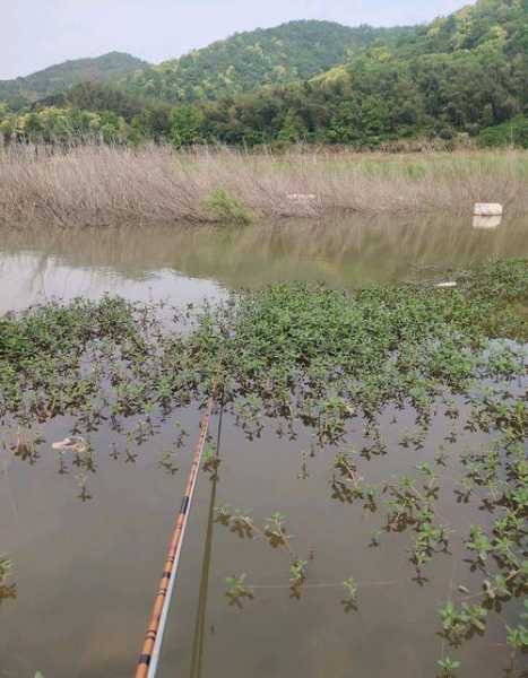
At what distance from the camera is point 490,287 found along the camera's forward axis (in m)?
6.96

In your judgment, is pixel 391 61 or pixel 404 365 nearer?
pixel 404 365

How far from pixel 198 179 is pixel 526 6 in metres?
45.2

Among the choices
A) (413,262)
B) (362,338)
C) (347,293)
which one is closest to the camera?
(362,338)

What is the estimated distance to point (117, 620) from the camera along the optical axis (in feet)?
7.26

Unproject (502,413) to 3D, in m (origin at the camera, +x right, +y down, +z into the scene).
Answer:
(1.51, 0.47, 3.74)

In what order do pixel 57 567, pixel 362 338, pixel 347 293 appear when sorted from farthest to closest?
pixel 347 293 > pixel 362 338 > pixel 57 567

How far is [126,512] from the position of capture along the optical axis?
282 cm

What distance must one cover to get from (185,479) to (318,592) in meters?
1.00

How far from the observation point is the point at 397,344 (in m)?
4.86

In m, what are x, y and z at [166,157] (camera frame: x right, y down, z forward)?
(-2.08, -3.89, 12.65)

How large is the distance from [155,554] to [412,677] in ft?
3.70

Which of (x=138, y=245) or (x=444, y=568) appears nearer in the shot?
(x=444, y=568)

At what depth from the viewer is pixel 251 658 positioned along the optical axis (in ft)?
6.81

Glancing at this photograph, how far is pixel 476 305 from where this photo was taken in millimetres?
6023

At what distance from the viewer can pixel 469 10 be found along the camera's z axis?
1897 inches

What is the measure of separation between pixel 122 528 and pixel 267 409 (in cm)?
139

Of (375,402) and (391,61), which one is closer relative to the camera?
(375,402)

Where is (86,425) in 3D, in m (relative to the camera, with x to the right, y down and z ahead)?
(-1.09, 0.53, 3.64)

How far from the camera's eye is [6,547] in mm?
2584

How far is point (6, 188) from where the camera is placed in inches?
431

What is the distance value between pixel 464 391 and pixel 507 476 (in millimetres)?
1028

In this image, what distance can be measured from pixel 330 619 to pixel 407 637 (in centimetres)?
29
